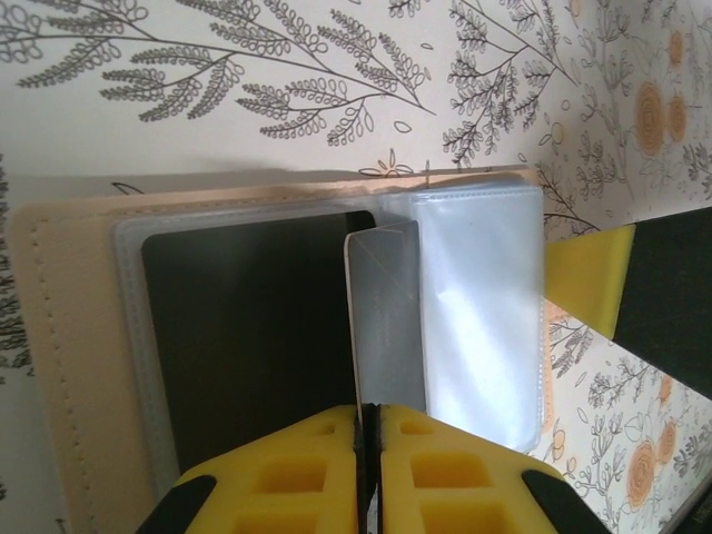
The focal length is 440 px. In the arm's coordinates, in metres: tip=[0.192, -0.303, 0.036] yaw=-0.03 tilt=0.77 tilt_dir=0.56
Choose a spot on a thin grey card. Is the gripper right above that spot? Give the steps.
Thin grey card: pixel (386, 323)
Spot straight below the gripper: (317, 400)
Gap right in the image ≈ 0.015 m
Gap up in the image ≈ 0.019 m
Image right, in the arm's axes = (cos(yaw), sin(yaw)) = (cos(-0.03), sin(-0.03)) = (1.000, -0.030)
Image up, in the arm's axes = (-sin(yaw), cos(yaw)) = (0.030, 1.000)
Move = gap right · image right + gap up · image up = 0.015 · (1.000, -0.030) + 0.019 · (0.030, 1.000) = (0.016, 0.019) m
Target = tip + move = (0.192, -0.303) + (0.016, 0.019) = (0.208, -0.284) m
Length of the move = √(0.016² + 0.019²) = 0.025 m
Lined up (within 0.02 m)? 0.025 ≥ 0.02, so no
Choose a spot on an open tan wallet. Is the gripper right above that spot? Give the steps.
Open tan wallet: pixel (67, 367)
Spot straight below the gripper: (317, 400)
Gap right in the image ≈ -0.053 m
Gap up in the image ≈ 0.017 m
Image right, in the arm's axes = (cos(yaw), sin(yaw)) = (cos(-0.03), sin(-0.03)) = (1.000, -0.030)
Image up, in the arm's axes = (-sin(yaw), cos(yaw)) = (0.030, 1.000)
Move = gap right · image right + gap up · image up = -0.053 · (1.000, -0.030) + 0.017 · (0.030, 1.000) = (-0.052, 0.019) m
Target = tip + move = (0.192, -0.303) + (-0.052, 0.019) = (0.140, -0.284) m
Length of the move = √((-0.052)² + 0.019²) = 0.055 m
Lined up (within 0.02 m)? 0.055 ≥ 0.02, so no
